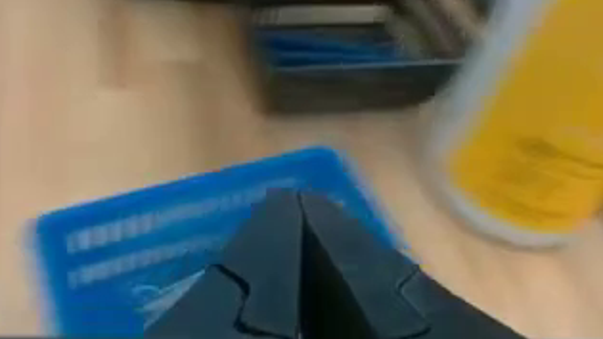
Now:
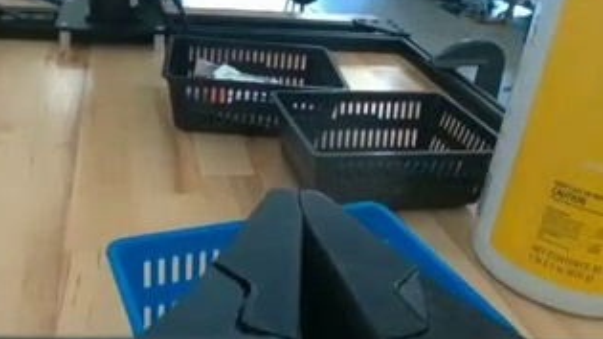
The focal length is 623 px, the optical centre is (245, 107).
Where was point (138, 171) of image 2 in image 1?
[72, 55]
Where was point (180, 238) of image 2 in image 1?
[113, 205]
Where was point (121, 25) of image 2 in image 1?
out of view
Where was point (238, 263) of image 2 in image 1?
on the gripper
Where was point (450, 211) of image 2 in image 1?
[407, 112]
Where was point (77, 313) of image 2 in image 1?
[5, 255]
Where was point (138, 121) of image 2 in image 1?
out of view
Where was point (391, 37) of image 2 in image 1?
out of view
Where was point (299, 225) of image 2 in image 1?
on the gripper
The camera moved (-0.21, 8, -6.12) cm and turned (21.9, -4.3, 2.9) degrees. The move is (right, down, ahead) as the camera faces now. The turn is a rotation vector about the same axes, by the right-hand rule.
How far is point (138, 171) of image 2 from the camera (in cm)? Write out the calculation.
In image 1: (72, 55)
Lens distortion: small
Corrected for the turn = (72, 55) rotated by (-21.9, 4.3, -2.9) degrees = (119, 306)
Shift in y = 306 - 171 = 135 px
Pixels from centre = 306 - 107 = 199 px
Depth = (focal length × move down - pixels from centre × move ahead) / shift = (623 × 8 - 199 × (-6.12)) / 135 = (4984 - (-1217.88)) / 135 = 6201.88 / 135 = 45.9 cm
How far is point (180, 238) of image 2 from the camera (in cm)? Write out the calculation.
In image 1: (113, 205)
Lens distortion: small
Corrected for the turn = (113, 205) rotated by (-21.9, 4.3, -2.9) degrees = (158, 482)
Shift in y = 482 - 238 = 244 px
Pixels from centre = 482 - 107 = 375 px
Depth = (focal length × move down - pixels from centre × move ahead) / shift = (623 × 8 - 375 × (-6.12)) / 244 = (4984 - (-2295)) / 244 = 7279 / 244 = 29.8 cm
